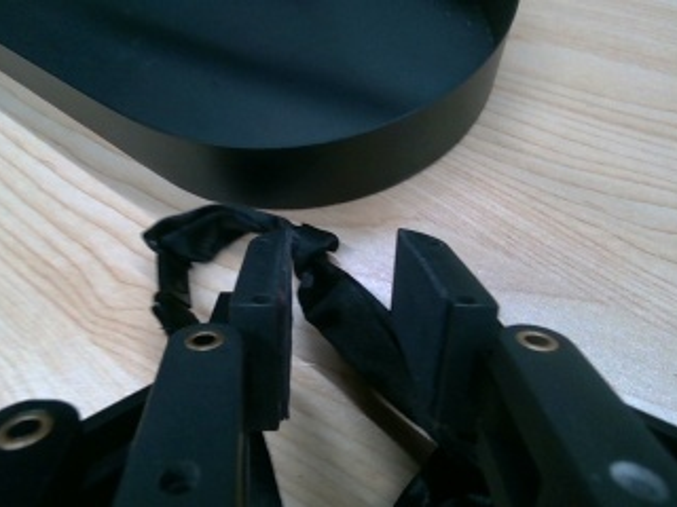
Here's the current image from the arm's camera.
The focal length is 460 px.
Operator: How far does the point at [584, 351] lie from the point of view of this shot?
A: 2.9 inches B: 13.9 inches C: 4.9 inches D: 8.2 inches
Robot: C
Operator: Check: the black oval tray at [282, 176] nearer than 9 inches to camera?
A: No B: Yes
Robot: B
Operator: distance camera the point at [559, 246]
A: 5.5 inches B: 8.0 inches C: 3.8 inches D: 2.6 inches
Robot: A
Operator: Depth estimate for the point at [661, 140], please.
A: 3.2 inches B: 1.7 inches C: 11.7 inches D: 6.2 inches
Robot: D
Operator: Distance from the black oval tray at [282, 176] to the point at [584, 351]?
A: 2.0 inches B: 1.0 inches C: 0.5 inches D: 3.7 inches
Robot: D
